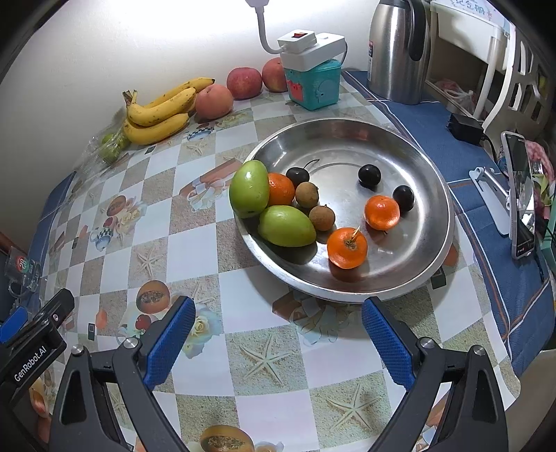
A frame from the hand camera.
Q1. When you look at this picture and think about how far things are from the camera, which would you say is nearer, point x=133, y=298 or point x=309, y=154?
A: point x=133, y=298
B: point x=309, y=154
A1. A

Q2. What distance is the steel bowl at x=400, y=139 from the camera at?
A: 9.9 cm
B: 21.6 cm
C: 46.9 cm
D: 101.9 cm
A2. B

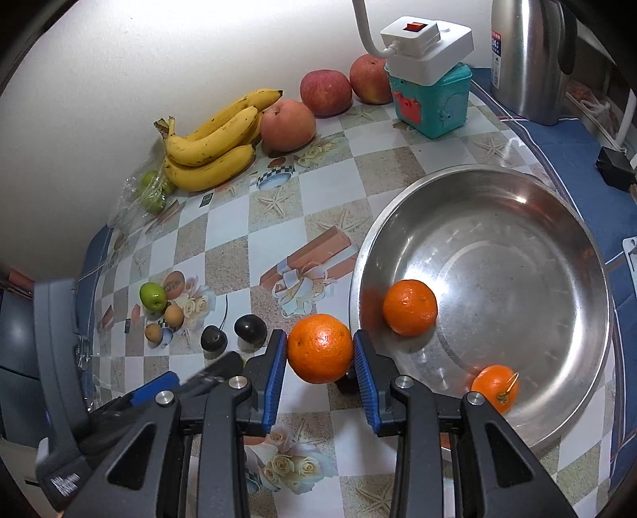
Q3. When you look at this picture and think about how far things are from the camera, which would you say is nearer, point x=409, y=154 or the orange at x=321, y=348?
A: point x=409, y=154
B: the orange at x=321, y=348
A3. B

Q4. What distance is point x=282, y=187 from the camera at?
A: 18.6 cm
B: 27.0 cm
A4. B

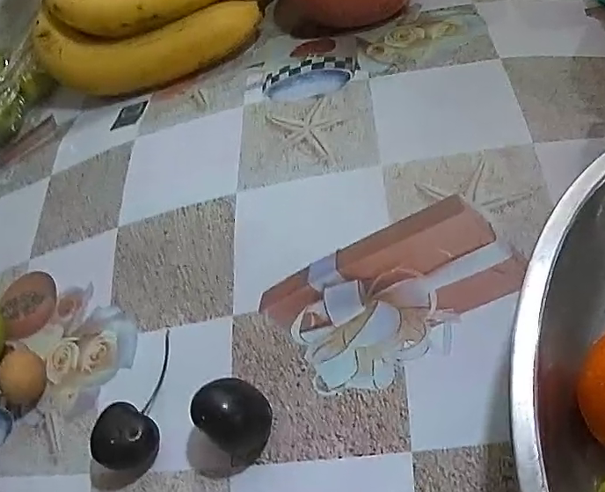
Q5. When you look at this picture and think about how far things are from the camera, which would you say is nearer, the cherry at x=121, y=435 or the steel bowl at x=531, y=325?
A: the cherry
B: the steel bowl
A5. B

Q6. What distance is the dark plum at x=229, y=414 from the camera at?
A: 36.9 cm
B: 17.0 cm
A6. B

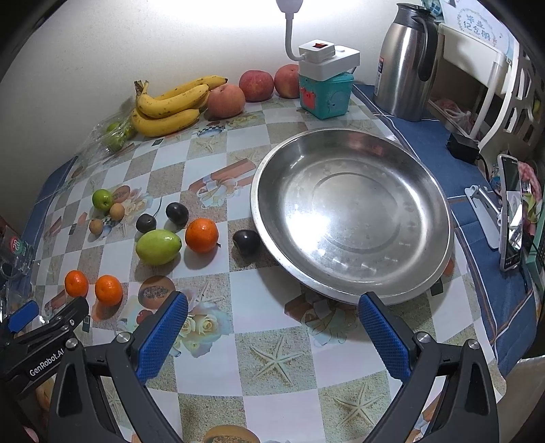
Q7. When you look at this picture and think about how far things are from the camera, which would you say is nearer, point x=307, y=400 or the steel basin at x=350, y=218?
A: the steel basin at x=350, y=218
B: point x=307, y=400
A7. B

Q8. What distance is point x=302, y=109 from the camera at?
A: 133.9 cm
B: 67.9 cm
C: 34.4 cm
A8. C

